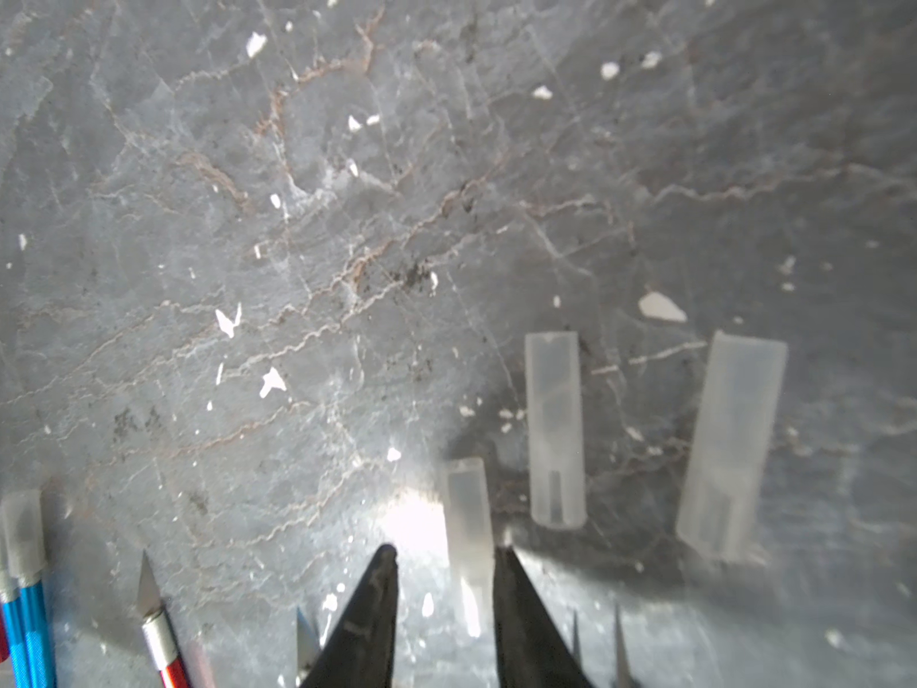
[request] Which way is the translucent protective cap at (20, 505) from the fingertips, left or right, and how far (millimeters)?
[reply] 205 mm left
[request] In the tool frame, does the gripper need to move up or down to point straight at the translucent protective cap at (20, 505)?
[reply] down
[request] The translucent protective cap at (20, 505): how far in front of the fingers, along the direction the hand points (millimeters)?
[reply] 68 mm
